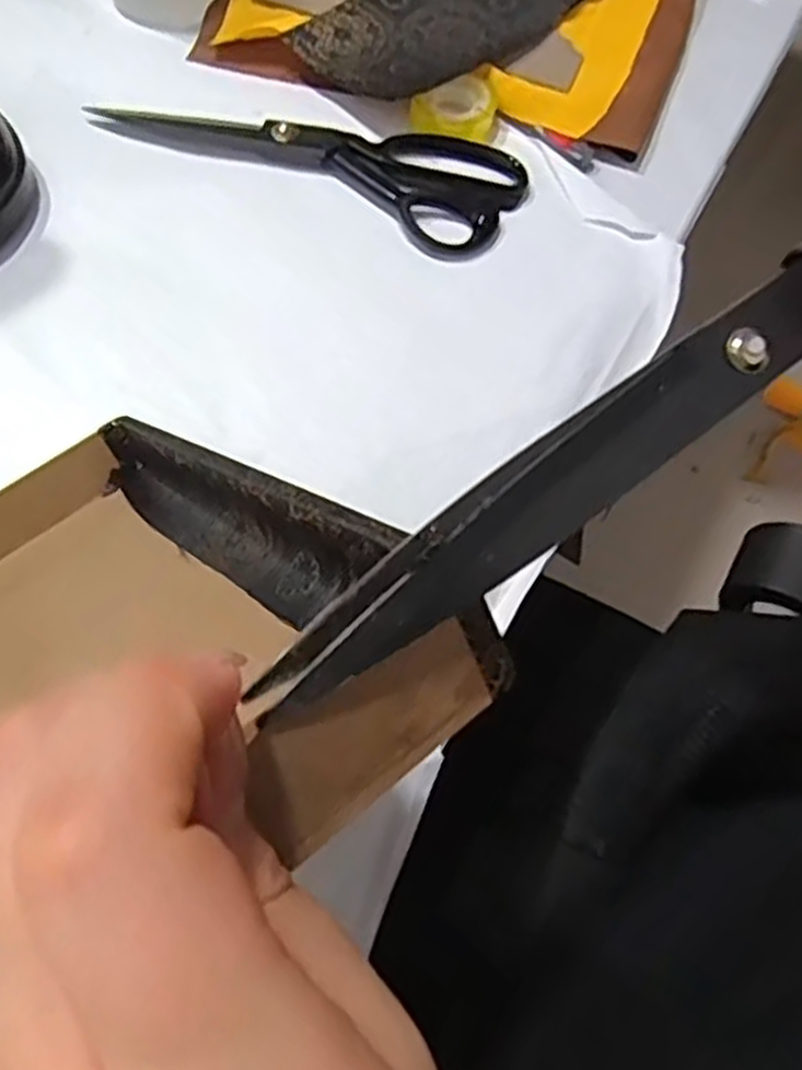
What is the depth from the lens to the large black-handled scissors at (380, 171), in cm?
48.0
